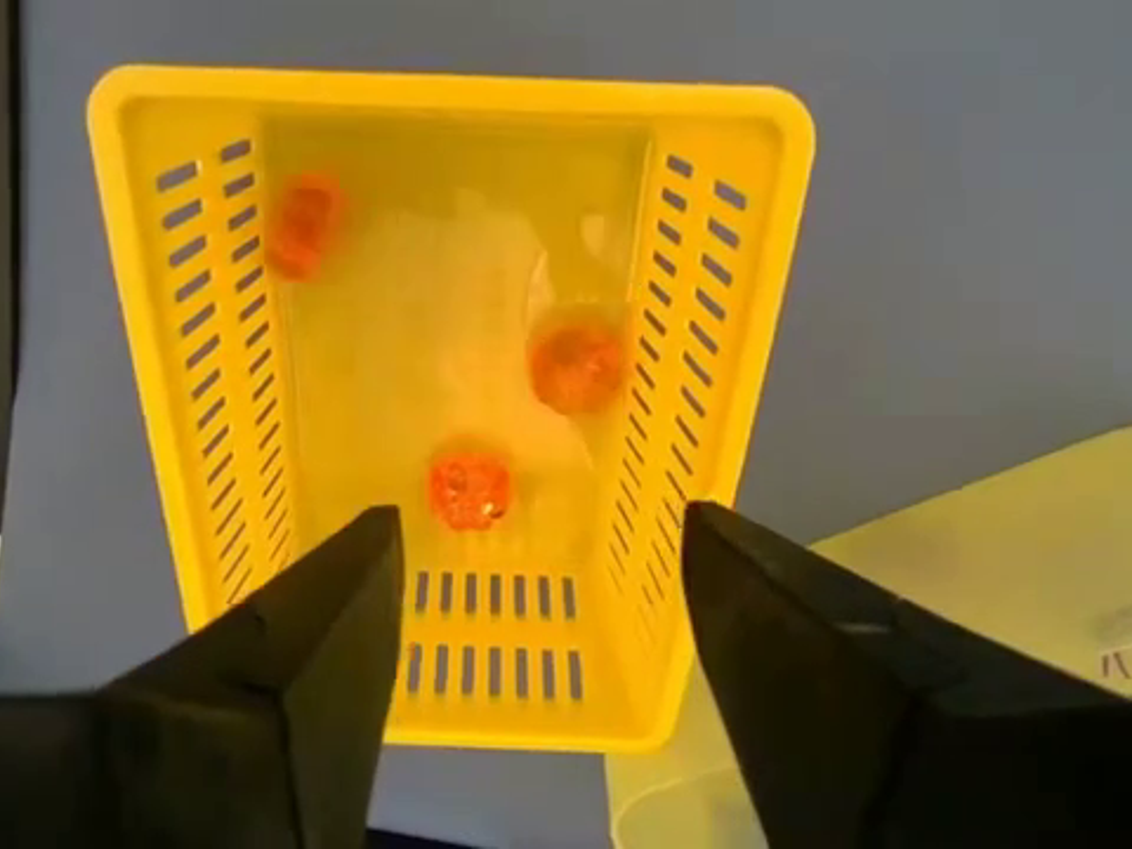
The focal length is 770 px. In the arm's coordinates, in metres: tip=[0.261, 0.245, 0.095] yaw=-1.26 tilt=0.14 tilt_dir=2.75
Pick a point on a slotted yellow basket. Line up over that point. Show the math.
Slotted yellow basket: pixel (451, 376)
Where the gripper would land: (547, 328)
Gap right in the image ≈ -0.024 m
Gap up in the image ≈ -0.013 m
Image right, in the arm's axes = (cos(yaw), sin(yaw)) = (cos(-1.26), sin(-1.26)) = (0.306, -0.952)
Image up, in the arm's axes = (-sin(yaw), cos(yaw)) = (0.952, 0.306)
Move = gap right · image right + gap up · image up = -0.024 · (0.306, -0.952) + (-0.013) · (0.952, 0.306) = (-0.020, 0.019) m
Goal = tip + move = (0.261, 0.245) + (-0.020, 0.019) = (0.241, 0.264) m
Distance to move = √((-0.020)² + 0.019²) = 0.028 m
Already lined up (within 0.02 m)? 0.028 ≥ 0.02, so no
